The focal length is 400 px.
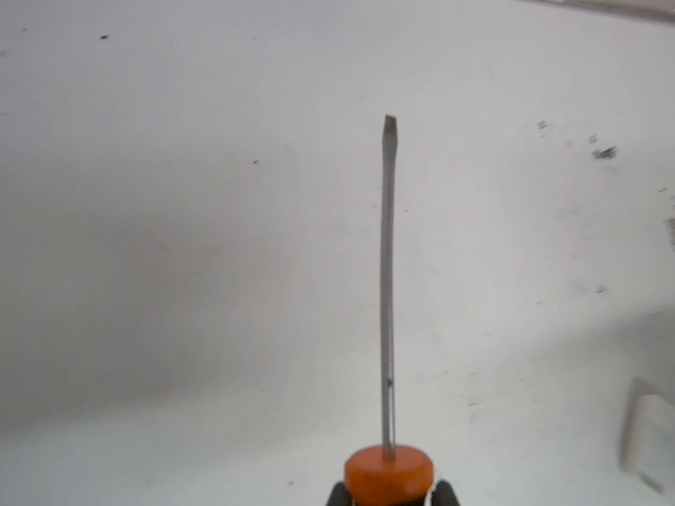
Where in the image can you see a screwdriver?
(388, 294)

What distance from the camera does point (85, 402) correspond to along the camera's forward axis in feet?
0.575

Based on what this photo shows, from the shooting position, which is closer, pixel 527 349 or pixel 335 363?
pixel 335 363

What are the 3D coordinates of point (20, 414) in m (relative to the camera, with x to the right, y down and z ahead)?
(-0.121, 0.059, 0.170)

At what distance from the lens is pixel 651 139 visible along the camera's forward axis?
1.058ft

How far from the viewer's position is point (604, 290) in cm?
25.7

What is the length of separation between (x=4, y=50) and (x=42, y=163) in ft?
0.191

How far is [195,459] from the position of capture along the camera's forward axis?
17.6cm

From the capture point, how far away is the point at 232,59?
24.5 cm

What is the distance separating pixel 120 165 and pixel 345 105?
12.7cm

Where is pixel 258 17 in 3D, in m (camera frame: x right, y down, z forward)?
(-0.046, -0.134, 0.259)

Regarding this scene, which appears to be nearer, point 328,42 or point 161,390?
point 161,390

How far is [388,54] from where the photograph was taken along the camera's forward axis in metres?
0.276

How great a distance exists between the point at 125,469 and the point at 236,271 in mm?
89

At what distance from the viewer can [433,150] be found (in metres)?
0.259

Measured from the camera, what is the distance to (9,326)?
179 millimetres

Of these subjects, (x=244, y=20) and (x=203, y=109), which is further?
(x=244, y=20)

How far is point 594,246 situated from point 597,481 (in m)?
0.146
